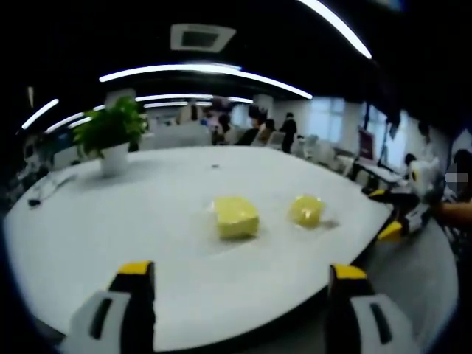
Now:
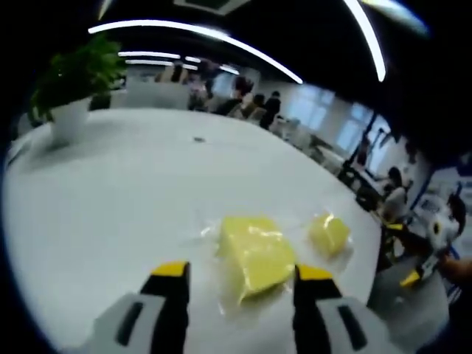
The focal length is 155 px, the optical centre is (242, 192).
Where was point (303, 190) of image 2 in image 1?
[297, 188]
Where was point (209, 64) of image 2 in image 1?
[221, 98]
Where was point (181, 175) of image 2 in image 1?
[200, 186]
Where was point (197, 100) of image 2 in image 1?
[218, 135]
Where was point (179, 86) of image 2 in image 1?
[199, 124]
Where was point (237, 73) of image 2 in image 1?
[251, 101]
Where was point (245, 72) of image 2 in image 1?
[257, 99]
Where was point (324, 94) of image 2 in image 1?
[335, 103]
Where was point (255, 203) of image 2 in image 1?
[249, 197]
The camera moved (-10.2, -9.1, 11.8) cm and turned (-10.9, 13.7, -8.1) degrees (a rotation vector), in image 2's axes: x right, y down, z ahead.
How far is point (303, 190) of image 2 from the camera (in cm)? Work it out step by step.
Match in image 1: (297, 188)
Lens distortion: small
Without the rotation = (297, 188) rotated by (10.9, -13.7, 8.1) degrees = (261, 164)
Disparity in x = 261 - 303 = -42 px
Pixels from centre = 261 - 242 = 19 px
Depth = (focal length · move right - pixels from centre · move ahead) / disparity = (155 · (-10.2) - 19 · 11.8) / (-42) = (-1581 - 224.2) / (-42) = -1805.2 / (-42) = 43.0 cm
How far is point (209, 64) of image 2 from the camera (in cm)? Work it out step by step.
Match in image 1: (221, 98)
Lens distortion: too large to triangulate
Estimated depth ≈ 228.3 cm
